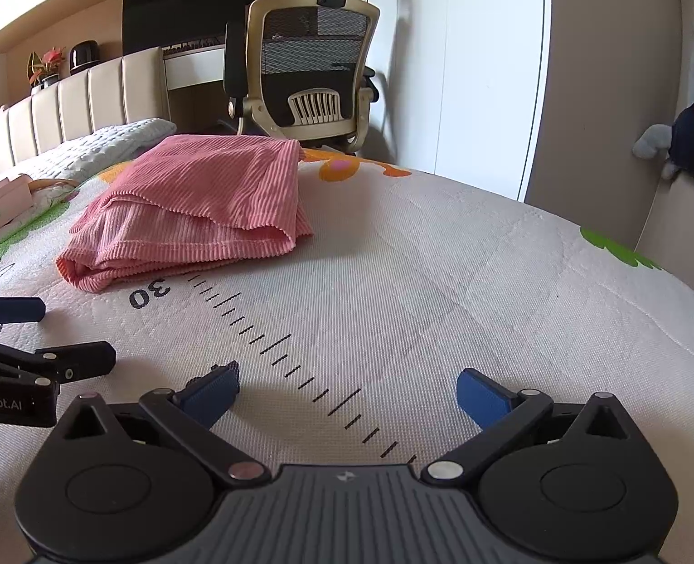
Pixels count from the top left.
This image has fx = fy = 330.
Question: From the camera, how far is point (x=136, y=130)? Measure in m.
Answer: Roughly 0.911 meters

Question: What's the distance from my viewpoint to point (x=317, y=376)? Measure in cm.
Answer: Roughly 15.7 centimeters

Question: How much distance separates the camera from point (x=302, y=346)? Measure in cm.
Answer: Roughly 17.2 centimeters

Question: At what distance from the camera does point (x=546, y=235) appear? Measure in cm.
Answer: Roughly 24.7 centimeters

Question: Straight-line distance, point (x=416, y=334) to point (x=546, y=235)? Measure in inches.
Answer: Roughly 6.4 inches

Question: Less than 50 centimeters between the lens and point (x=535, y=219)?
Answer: Yes

